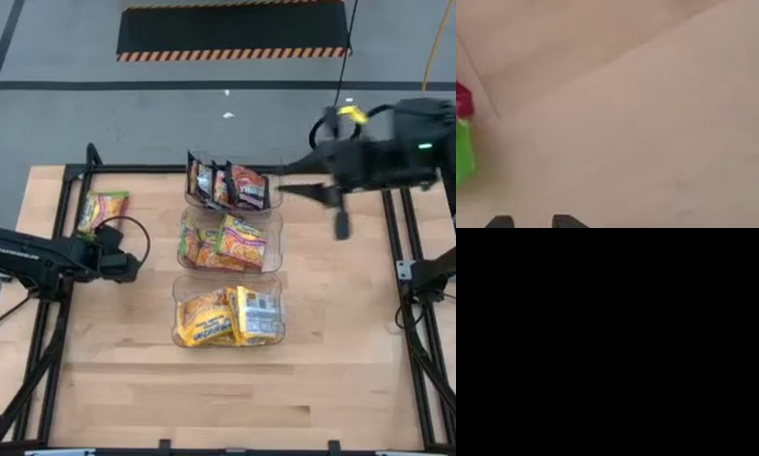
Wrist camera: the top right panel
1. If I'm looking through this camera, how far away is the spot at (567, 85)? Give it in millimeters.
about 155 millimeters
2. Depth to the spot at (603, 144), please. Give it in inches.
about 5.8 inches
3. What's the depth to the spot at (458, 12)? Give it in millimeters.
about 164 millimeters
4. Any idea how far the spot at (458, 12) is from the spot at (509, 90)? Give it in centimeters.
about 3.6 centimeters
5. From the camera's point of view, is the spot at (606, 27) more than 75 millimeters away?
yes
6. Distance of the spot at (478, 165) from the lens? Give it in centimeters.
about 14.6 centimeters
